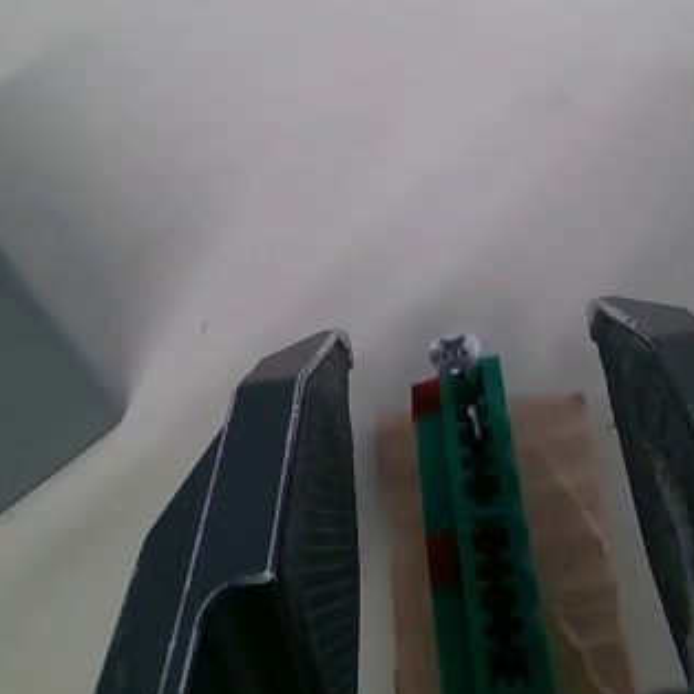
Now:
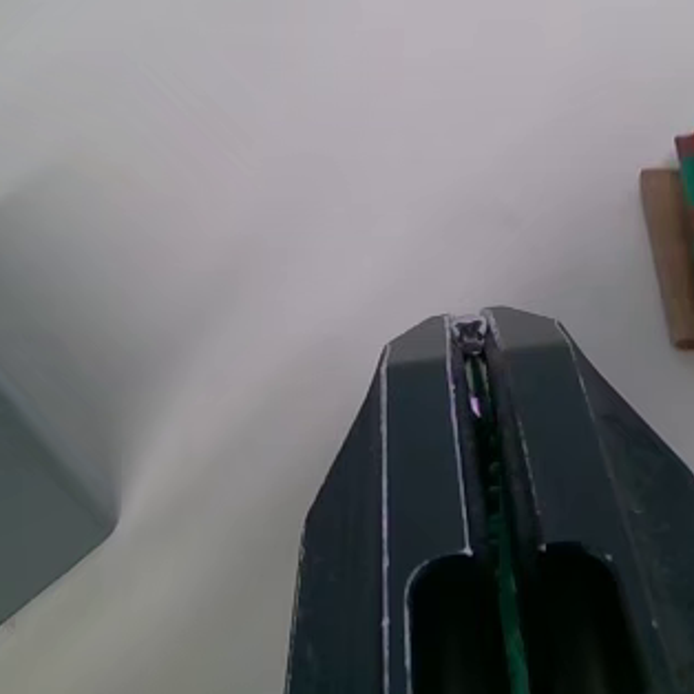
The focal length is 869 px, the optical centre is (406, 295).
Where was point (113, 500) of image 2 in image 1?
[122, 384]
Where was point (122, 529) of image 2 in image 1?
[132, 417]
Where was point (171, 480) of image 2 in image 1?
[185, 367]
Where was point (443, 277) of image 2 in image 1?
[489, 158]
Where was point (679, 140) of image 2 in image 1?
out of view
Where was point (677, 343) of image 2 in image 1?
out of view
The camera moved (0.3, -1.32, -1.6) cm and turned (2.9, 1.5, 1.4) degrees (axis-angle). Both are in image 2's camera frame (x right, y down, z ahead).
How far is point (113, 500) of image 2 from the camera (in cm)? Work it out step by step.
In image 1: (122, 384)
Lens distortion: small
Without the rotation = (122, 384) rotated by (-2.9, -1.5, -1.4) degrees = (97, 437)
Disparity in y = 437 - 500 = -63 px
Pixels from centre = 437 - 295 = 142 px
Depth = (focal length * move down - pixels from centre * move ahead) / disparity = (869 * (-1.32) - 142 * (-1.6)) / (-63) = (-1147.08 - (-227.2)) / (-63) = -919.88 / (-63) = 14.6 cm
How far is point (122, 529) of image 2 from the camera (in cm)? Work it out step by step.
In image 1: (132, 417)
Lens distortion: small
Without the rotation = (132, 417) rotated by (-2.9, -1.5, -1.4) degrees = (108, 471)
Disparity in y = 471 - 529 = -58 px
Pixels from centre = 471 - 295 = 176 px
Depth = (focal length * move down - pixels from centre * move ahead) / disparity = (869 * (-1.32) - 176 * (-1.6)) / (-58) = (-1147.08 - (-281.6)) / (-58) = -865.48 / (-58) = 14.9 cm
